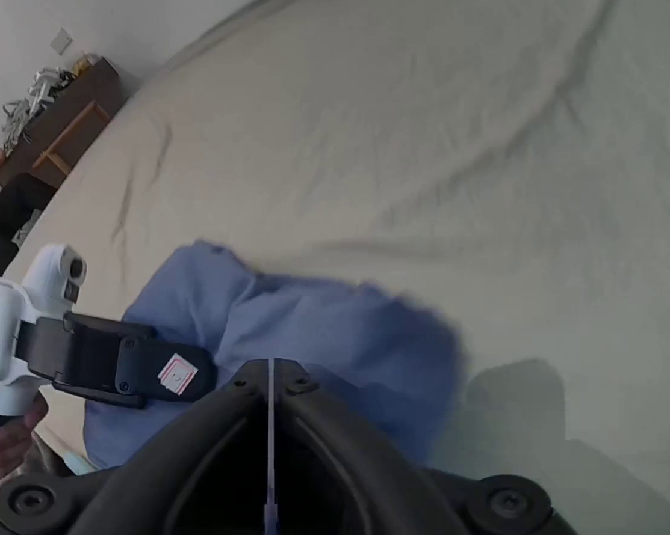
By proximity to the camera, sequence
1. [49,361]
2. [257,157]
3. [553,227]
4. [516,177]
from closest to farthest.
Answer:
[49,361], [553,227], [516,177], [257,157]

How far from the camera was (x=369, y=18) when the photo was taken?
1.537 feet

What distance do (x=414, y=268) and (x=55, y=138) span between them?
5.351ft

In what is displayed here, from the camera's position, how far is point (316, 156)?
322 millimetres

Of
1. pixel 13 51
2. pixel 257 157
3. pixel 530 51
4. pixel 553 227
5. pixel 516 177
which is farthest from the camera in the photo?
pixel 13 51

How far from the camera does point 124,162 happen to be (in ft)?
2.04

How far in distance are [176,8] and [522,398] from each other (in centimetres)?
168.3

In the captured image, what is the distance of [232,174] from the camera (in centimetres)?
37.5

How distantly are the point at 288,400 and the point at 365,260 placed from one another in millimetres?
158

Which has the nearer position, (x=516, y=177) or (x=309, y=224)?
(x=516, y=177)

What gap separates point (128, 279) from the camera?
0.35 meters

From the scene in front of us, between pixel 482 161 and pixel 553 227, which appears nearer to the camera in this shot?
pixel 553 227

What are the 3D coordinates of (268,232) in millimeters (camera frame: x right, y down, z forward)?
(-58, -30, 293)

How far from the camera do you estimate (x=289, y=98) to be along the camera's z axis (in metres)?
0.42

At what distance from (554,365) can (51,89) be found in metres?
1.96

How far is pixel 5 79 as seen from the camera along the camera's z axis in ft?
4.23

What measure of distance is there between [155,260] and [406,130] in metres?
0.30

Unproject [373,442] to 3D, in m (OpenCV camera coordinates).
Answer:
(0.010, 0.039, 0.071)

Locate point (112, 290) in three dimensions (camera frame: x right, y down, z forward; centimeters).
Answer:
(-26.9, 3.6, 35.8)

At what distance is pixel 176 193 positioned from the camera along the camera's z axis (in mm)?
415

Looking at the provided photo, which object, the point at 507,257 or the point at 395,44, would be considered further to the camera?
the point at 395,44

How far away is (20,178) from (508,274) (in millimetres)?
1829

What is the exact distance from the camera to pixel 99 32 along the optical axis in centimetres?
113.1
